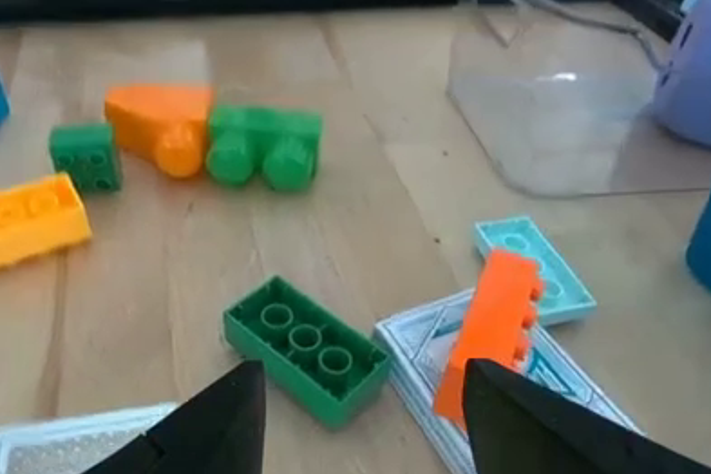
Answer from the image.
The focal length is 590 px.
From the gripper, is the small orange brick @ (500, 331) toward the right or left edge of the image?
right
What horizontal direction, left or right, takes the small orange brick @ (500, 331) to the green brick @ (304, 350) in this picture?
left
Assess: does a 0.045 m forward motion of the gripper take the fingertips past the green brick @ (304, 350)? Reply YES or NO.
NO
